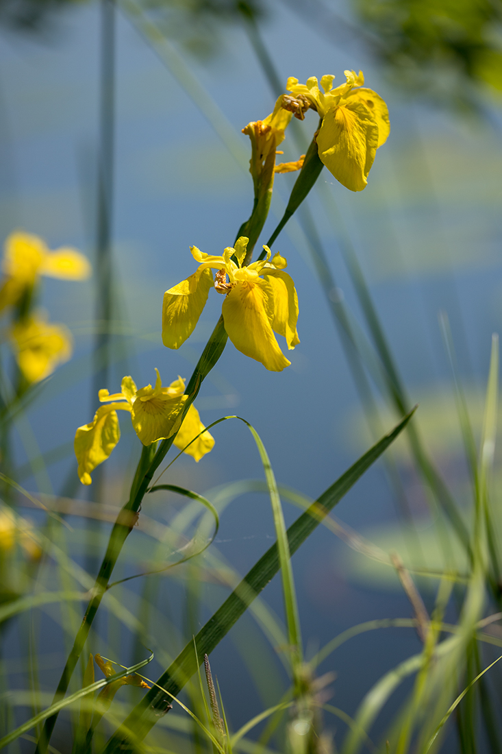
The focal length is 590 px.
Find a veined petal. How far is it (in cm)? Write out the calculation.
Pixel: (348, 143)
Edge pixels: (346, 99), (350, 190)
Span in the image = √((350 - 346)² + (190 - 99)²) = 91 px
Real span ≈ 5.2 cm
Depth = focal length · real span / span in the image = 590 · 5.2 / 91 = 33.7 cm
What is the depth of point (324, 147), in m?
0.33
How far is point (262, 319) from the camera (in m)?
0.33
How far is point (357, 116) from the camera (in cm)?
35.6
